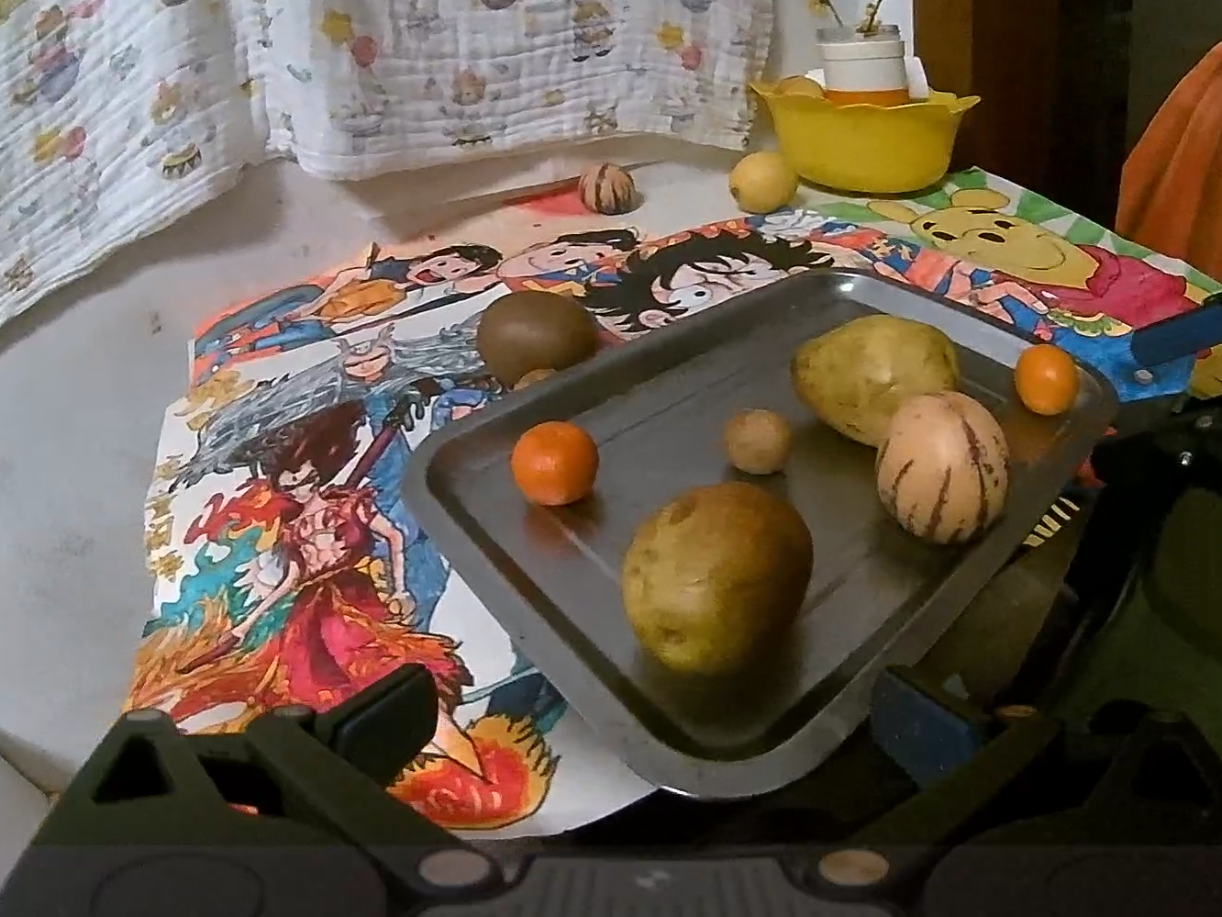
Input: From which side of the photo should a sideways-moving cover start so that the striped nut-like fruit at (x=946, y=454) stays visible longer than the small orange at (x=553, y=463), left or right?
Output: left
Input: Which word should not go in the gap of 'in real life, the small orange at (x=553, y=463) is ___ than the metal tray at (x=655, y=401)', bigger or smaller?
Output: bigger
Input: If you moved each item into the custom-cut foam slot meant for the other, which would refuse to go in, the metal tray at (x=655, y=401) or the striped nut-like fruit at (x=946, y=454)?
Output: the metal tray
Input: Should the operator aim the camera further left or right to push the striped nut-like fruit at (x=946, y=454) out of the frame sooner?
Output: left
